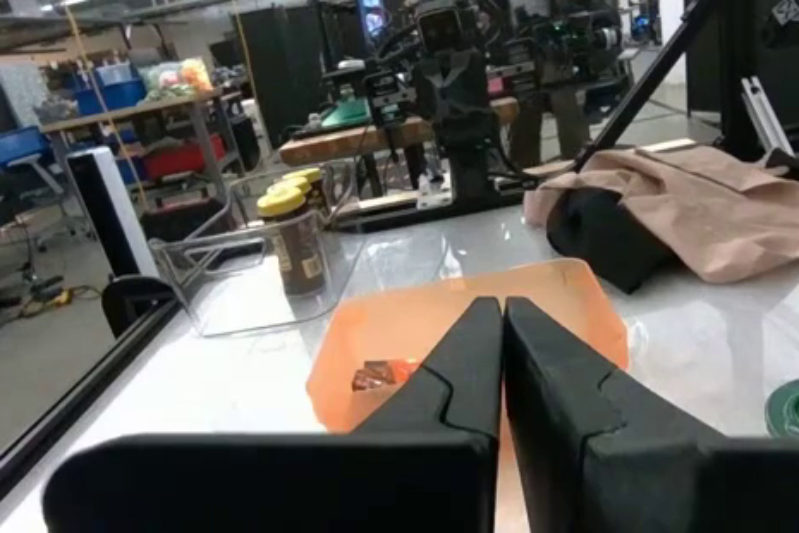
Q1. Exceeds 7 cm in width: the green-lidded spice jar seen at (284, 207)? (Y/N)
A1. N

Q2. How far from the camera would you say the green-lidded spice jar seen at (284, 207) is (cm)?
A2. approx. 57.4 cm

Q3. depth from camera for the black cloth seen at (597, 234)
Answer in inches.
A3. approx. 20.4 in

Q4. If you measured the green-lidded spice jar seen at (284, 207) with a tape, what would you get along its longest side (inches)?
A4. approx. 4.6 in

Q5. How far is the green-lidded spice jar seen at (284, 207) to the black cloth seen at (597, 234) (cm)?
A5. approx. 31.4 cm

